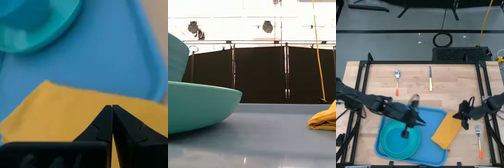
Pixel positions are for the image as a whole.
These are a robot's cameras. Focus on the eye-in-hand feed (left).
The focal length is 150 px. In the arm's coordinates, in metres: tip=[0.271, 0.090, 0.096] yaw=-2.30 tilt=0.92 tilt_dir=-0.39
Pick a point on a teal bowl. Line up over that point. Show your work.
Teal bowl: pixel (23, 13)
Spot straight below the gripper: (136, 134)
Gap right in the picture ≈ -0.177 m
Gap up in the picture ≈ 0.224 m
Picture right, in the arm's axes = (cos(yaw), sin(yaw)) = (cos(-2.30), sin(-2.30)) = (-0.666, -0.746)
Picture up, in the arm's axes = (-sin(yaw), cos(yaw)) = (0.746, -0.666)
Move = gap right * picture right + gap up * picture up = -0.177 * (-0.666, -0.746) + 0.224 * (0.746, -0.666) = (0.285, -0.017) m
New position = tip + move = (0.271, 0.090) + (0.285, -0.017) = (0.556, 0.073) m
Length of the move = sqrt(0.285^2 + (-0.017)^2) = 0.286 m
Lined up to begin with (within 0.02 m)? 0.286 >= 0.02, so no
